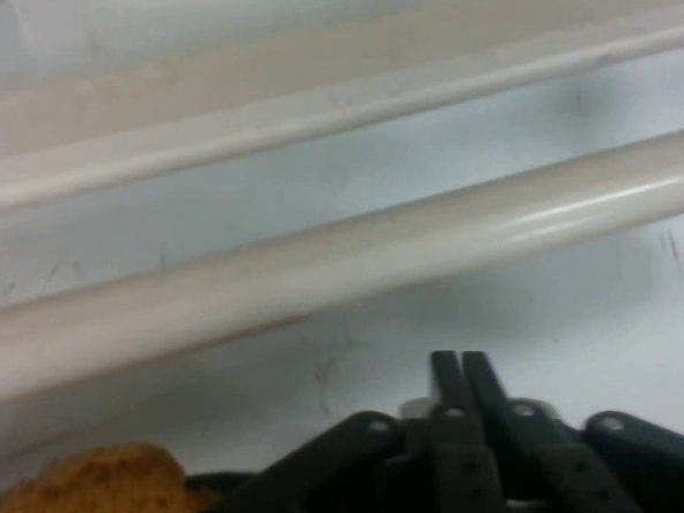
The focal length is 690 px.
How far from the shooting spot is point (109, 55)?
30.7 centimetres

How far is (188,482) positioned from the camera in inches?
7.91

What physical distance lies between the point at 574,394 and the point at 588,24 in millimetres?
174

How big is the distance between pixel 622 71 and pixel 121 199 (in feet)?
0.754

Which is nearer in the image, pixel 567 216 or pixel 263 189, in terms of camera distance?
pixel 567 216

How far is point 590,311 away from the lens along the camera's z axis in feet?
0.955

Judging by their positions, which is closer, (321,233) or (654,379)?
(321,233)

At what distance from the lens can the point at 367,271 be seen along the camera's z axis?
0.559 feet

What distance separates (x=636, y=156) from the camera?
180 millimetres

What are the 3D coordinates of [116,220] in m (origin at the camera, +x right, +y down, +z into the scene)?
(-0.093, -0.015, 0.291)

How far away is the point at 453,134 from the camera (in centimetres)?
30.7

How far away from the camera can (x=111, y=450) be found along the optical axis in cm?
19.0

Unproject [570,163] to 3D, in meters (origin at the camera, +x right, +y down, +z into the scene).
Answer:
(0.060, -0.025, 0.184)

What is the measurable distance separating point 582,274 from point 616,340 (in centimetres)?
3.0

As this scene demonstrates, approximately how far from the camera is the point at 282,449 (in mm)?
272

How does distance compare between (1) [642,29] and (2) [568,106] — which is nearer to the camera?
(1) [642,29]

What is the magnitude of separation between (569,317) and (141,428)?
17.8cm

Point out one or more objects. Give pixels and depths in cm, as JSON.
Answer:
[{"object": "bread", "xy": [91, 494], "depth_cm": 18.4}]
